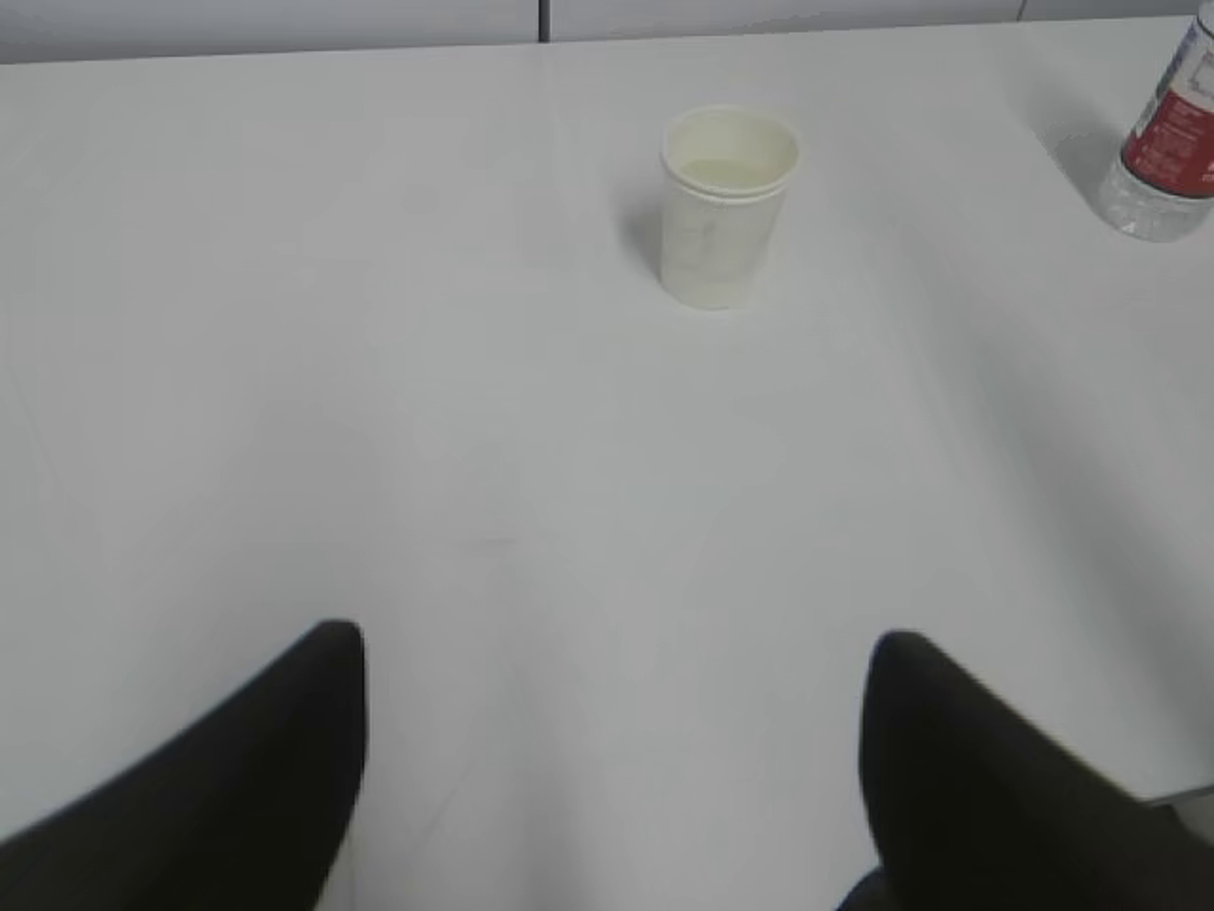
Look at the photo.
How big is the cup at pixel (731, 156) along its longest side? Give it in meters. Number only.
0.101
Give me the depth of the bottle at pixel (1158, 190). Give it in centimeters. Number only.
53.5
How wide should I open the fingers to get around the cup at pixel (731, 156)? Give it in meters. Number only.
0.055
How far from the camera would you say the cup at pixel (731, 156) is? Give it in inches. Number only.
18.8
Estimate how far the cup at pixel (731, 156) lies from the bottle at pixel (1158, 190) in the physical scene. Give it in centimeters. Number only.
25.6
